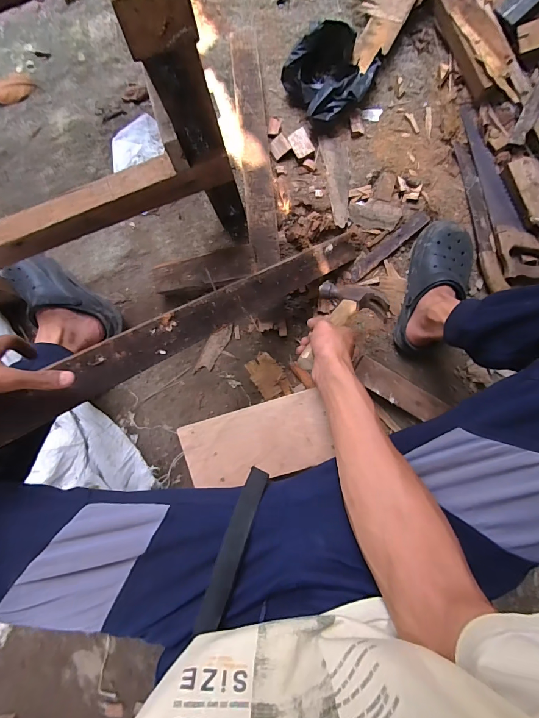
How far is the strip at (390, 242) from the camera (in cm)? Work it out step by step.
Opposite edges: (350, 279), (428, 215)
Real span ~ 22.0 cm
Span in the image = sqrt((428 - 350)**2 + (279 - 215)**2) = 101 px
Focal length ~ 350 px
Depth = focal length * real span / span in the image = 350 * 22.0 / 101 = 76.2 cm
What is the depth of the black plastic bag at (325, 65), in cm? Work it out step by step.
Opposite edges: (356, 34), (291, 101)
Real span ~ 19.3 cm
Span in the image = sqrt((356 - 291)**2 + (101 - 34)**2) = 93 px
Depth = focal length * real span / span in the image = 350 * 19.3 / 93 = 72.6 cm
